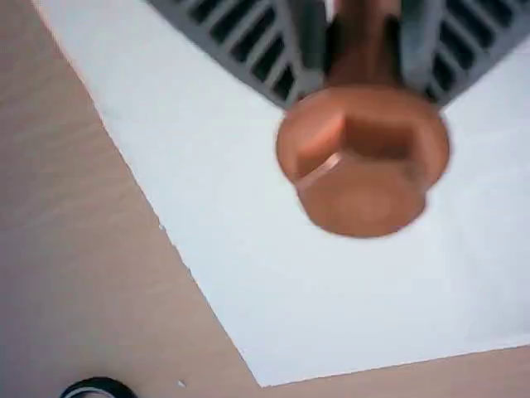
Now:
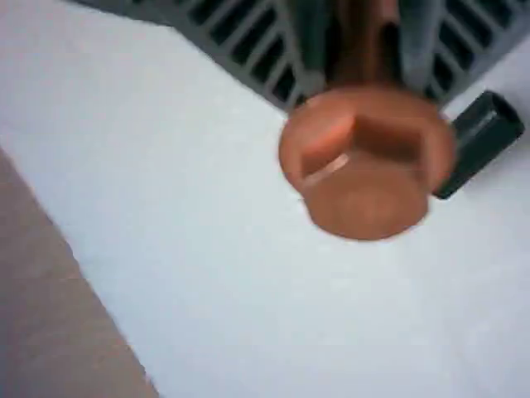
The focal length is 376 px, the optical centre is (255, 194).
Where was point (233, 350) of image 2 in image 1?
out of view
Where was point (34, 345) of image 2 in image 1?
out of view
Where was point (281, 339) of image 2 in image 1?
out of view
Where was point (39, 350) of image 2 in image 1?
out of view
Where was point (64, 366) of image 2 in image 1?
out of view
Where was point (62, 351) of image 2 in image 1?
out of view
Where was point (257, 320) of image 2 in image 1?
out of view
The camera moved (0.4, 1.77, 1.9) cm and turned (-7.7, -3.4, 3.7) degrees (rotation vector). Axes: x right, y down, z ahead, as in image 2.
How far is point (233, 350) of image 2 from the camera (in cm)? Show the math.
Same point in image 1: out of view, so can't triangulate
Depth: about 22.9 cm
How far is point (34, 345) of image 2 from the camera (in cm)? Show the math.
Same point in image 1: out of view, so can't triangulate
Depth: about 20.1 cm
